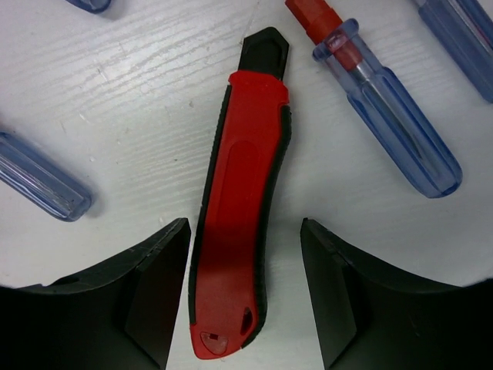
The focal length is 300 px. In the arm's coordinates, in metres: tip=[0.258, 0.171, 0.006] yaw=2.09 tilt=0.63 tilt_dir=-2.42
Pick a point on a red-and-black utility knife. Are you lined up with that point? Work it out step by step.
Red-and-black utility knife: pixel (239, 208)
Where the gripper would land, going straight down: (243, 226)
Offset right in the picture ≈ 0.000 m
Offset up in the picture ≈ 0.014 m
Picture right, in the arm's axes = (cos(yaw), sin(yaw)) = (cos(2.09), sin(2.09)) = (-0.496, 0.868)
Picture up, in the arm's axes = (-sin(yaw), cos(yaw)) = (-0.868, -0.496)
Move = offset right * picture right + offset up * picture up = 0.000 * (-0.496, 0.868) + 0.014 * (-0.868, -0.496) = (-0.012, -0.007) m
Target = tip + move = (0.258, 0.171) + (-0.012, -0.007) = (0.246, 0.164) m
Distance to move = sqrt((-0.012)^2 + (-0.007)^2) = 0.014 m
Lined up (within 0.02 m)? 0.014 < 0.02, so yes
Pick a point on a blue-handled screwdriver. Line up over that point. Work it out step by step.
Blue-handled screwdriver: pixel (400, 131)
Where the gripper would land, going straight down: (243, 226)
Offset right in the picture ≈ 0.065 m
Offset up in the picture ≈ 0.047 m
Picture right, in the arm's axes = (cos(yaw), sin(yaw)) = (cos(2.09), sin(2.09)) = (-0.496, 0.868)
Picture up, in the arm's axes = (-sin(yaw), cos(yaw)) = (-0.868, -0.496)
Move = offset right * picture right + offset up * picture up = 0.065 * (-0.496, 0.868) + 0.047 * (-0.868, -0.496) = (-0.073, 0.033) m
Target = tip + move = (0.258, 0.171) + (-0.073, 0.033) = (0.185, 0.204) m
Distance to move = sqrt((-0.073)^2 + 0.033^2) = 0.080 m
Already lined up (within 0.02 m)? 0.080 >= 0.02, so no
